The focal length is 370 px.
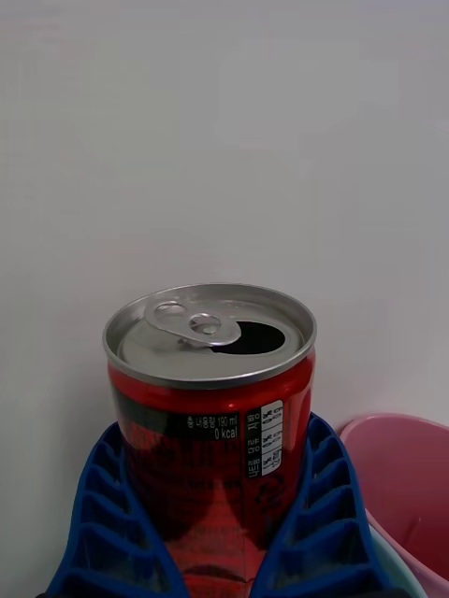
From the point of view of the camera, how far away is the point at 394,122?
8.82 inches

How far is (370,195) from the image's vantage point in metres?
0.234

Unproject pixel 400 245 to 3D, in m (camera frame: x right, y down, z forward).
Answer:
(0.130, -0.041, 0.268)

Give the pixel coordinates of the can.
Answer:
(211,420)

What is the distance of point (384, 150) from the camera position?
0.228 meters

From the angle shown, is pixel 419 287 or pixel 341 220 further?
pixel 419 287

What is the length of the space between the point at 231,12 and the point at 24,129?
9.8cm

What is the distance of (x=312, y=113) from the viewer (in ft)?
0.626

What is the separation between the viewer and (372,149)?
222 millimetres

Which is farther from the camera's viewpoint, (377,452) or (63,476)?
(377,452)

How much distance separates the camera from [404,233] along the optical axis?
0.266 metres

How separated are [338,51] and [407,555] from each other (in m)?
0.281

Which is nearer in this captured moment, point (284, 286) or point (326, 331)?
point (284, 286)

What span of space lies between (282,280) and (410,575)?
0.174m

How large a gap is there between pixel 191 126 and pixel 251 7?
0.057 m

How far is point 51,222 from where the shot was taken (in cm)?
14.4

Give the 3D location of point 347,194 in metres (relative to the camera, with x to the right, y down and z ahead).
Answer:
(0.076, -0.065, 0.223)

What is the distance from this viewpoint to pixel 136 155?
6.00 inches
